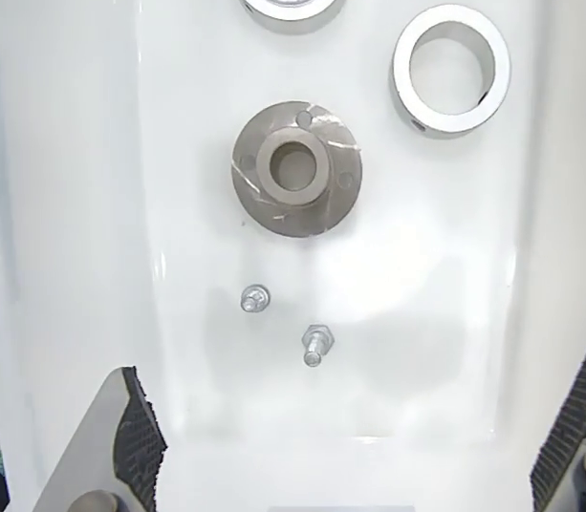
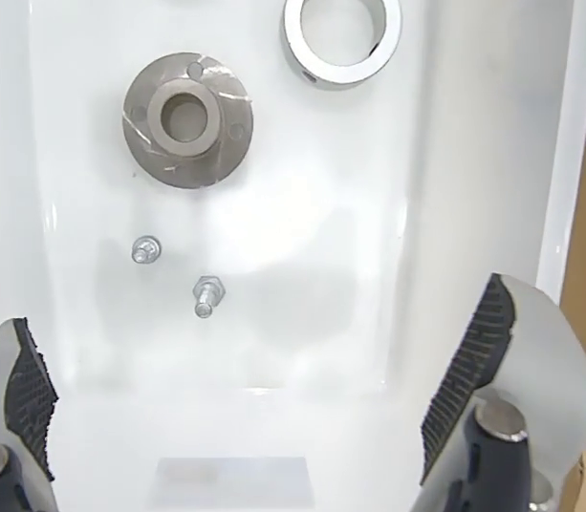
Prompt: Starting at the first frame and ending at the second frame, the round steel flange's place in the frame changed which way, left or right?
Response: Left

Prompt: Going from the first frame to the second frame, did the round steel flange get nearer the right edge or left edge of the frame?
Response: Left edge

